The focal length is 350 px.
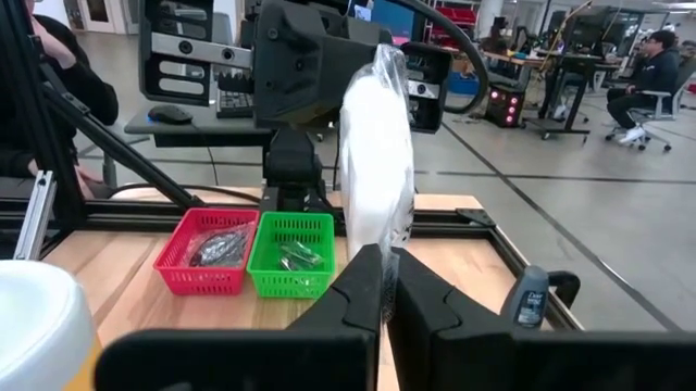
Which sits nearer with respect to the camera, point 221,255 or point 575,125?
point 221,255

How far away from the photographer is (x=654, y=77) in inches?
145.15

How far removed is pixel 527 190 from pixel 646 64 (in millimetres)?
2227

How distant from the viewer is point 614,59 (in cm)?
423.9

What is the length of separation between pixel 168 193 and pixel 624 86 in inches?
200.22

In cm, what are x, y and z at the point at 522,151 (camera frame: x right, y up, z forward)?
(192.4, 50.2, 388.5)

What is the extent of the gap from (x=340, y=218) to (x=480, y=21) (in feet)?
17.565

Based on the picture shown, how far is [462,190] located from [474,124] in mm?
2173

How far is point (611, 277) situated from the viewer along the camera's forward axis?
6.528 feet

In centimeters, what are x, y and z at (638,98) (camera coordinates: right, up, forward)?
(325.7, 110.6, 392.5)

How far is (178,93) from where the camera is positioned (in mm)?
190

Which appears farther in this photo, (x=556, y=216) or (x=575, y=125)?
(x=575, y=125)

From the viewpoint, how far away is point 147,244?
0.568m

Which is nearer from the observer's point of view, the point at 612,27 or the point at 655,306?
the point at 655,306

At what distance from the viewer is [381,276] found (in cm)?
8.3

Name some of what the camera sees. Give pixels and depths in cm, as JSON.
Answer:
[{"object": "red tray", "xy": [207, 252], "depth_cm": 51.9}]

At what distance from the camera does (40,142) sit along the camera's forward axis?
51.1cm

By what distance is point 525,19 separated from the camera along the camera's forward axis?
4.686m
